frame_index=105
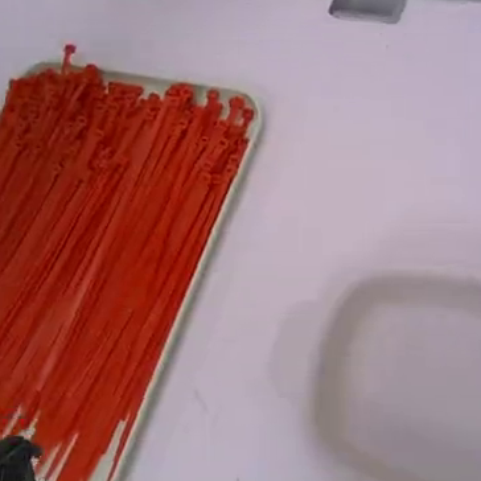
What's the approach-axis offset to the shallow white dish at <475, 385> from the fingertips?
194mm
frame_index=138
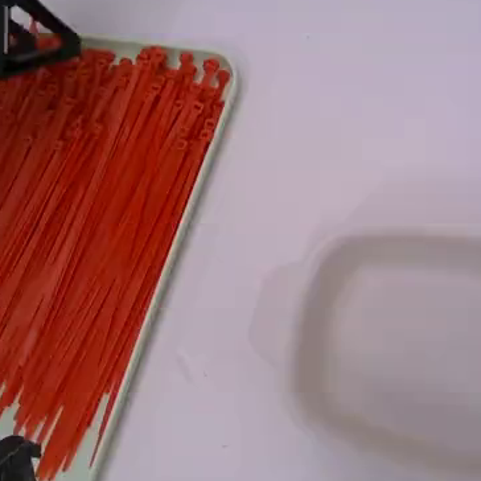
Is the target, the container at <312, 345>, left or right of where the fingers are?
right
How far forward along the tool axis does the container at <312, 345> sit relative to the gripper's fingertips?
212mm
